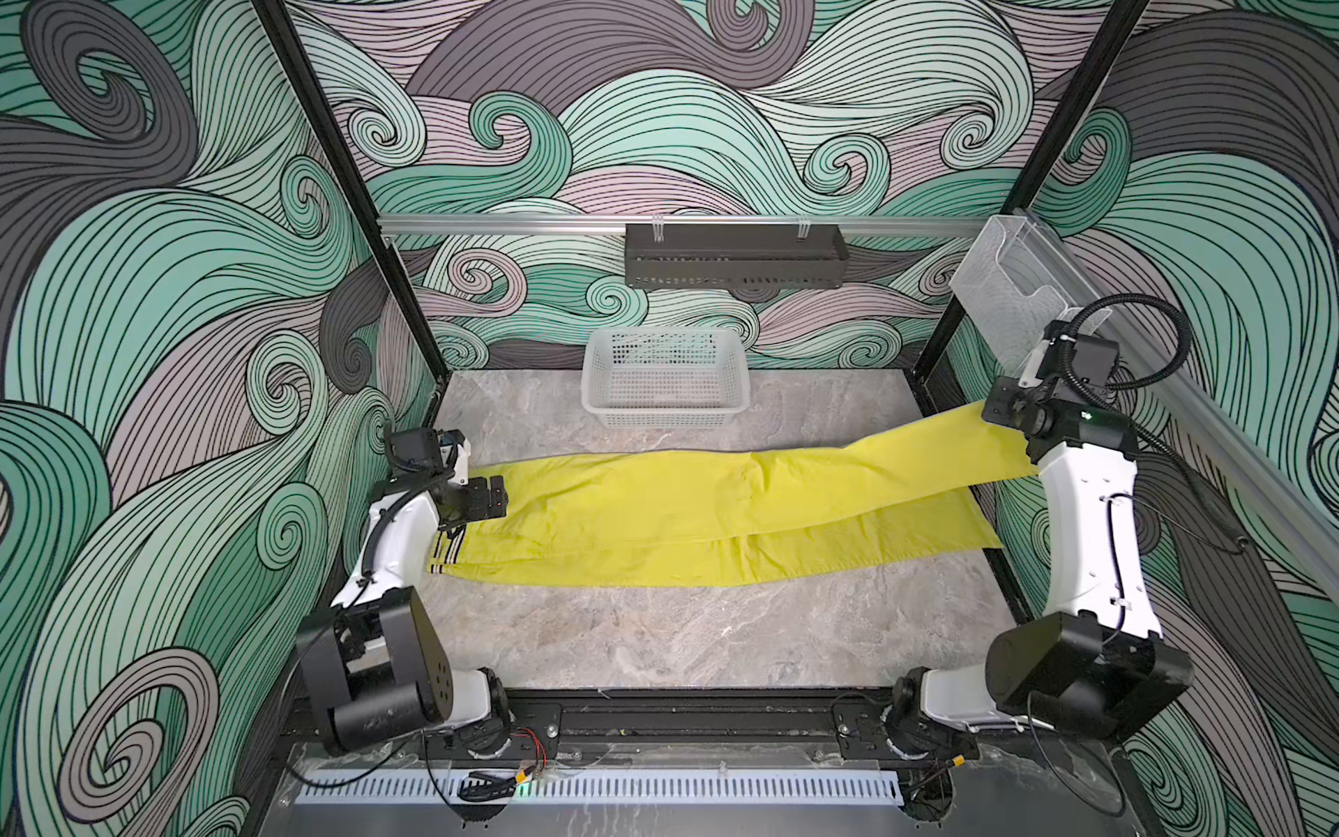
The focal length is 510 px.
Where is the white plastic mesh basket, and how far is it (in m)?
(637, 379), 1.214 m
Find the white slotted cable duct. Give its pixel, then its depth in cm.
(365, 786), 71.1 cm
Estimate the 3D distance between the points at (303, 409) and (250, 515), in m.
0.179
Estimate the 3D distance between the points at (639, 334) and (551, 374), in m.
0.237
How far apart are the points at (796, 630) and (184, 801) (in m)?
0.835
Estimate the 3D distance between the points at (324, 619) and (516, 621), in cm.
47.1
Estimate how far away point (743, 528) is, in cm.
94.2
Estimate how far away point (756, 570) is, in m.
0.906
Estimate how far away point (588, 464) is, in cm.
103.5
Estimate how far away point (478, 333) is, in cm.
119.5
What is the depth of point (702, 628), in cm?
85.1
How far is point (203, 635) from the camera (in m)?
0.625
